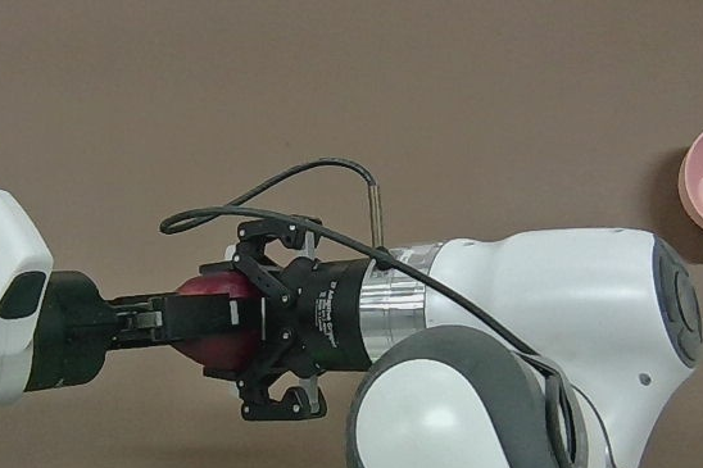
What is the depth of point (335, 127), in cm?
90.7
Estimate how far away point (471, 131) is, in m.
0.908
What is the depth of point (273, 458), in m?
0.856
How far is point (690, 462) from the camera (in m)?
0.860
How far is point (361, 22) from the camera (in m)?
0.926
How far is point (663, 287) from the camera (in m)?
0.438
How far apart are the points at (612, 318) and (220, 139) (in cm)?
54.6
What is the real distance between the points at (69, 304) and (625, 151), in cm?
61.9
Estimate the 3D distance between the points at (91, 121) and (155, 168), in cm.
8.3
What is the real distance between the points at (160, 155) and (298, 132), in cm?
14.3
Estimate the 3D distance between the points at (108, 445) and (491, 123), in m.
0.509
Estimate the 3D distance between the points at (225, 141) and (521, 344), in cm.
50.7
